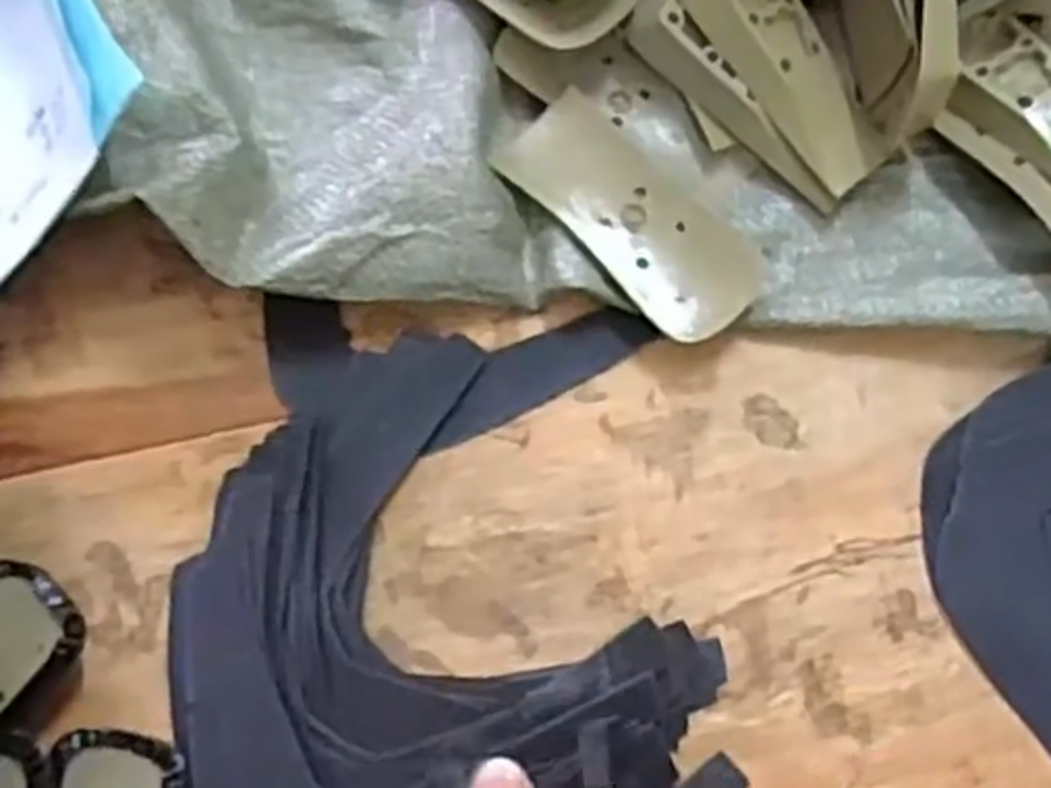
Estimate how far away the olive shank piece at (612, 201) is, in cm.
42.3
